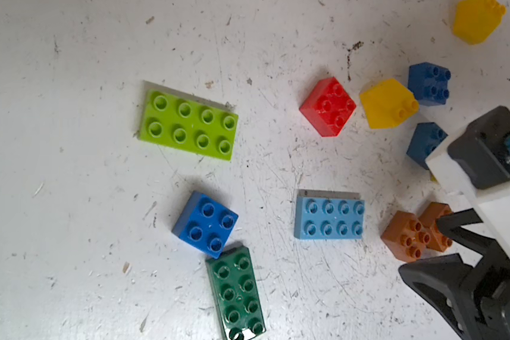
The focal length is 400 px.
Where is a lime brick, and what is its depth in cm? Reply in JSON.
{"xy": [189, 124], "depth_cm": 26.4}
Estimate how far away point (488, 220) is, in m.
0.234
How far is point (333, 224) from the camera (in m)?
0.325
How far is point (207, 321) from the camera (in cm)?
28.7
